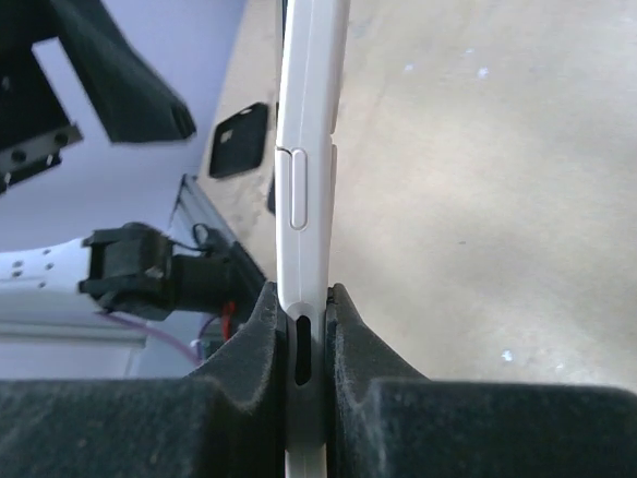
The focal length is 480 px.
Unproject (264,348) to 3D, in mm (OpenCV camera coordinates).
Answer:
(-10, 21, 91)

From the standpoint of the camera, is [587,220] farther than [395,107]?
No

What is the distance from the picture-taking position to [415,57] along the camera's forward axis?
1.111 feet

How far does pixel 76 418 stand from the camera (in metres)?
0.03

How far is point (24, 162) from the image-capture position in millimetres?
206

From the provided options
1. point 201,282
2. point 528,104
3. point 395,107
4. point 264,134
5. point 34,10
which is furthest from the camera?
point 264,134

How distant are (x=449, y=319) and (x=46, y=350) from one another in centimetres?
83.7

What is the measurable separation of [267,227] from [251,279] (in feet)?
0.19

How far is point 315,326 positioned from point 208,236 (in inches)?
20.95

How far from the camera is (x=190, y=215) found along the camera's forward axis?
72.2 cm

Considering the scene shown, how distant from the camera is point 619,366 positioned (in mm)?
199

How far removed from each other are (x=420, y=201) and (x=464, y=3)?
129mm

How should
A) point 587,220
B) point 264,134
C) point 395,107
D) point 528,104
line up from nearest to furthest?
point 587,220, point 528,104, point 395,107, point 264,134

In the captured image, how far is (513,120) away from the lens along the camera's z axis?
26.0 centimetres

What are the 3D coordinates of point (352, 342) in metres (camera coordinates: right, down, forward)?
(0.007, 0.021, 0.096)

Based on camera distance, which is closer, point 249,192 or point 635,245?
point 635,245

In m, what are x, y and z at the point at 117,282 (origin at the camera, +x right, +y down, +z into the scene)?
(-0.187, 0.040, 0.436)

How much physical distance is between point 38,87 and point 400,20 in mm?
258

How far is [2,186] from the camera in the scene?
7.69 inches

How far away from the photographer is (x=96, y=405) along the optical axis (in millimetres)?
33

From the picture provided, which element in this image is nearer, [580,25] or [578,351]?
[578,351]

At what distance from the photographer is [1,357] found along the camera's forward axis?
832 mm

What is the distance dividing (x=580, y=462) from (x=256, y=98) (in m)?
0.58
